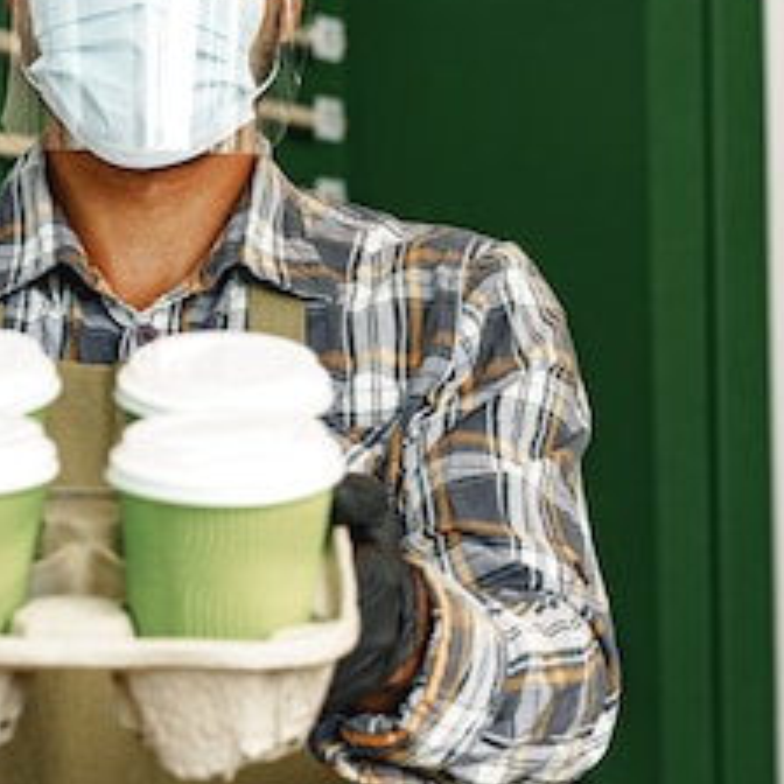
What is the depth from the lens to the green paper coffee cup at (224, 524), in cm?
120.2
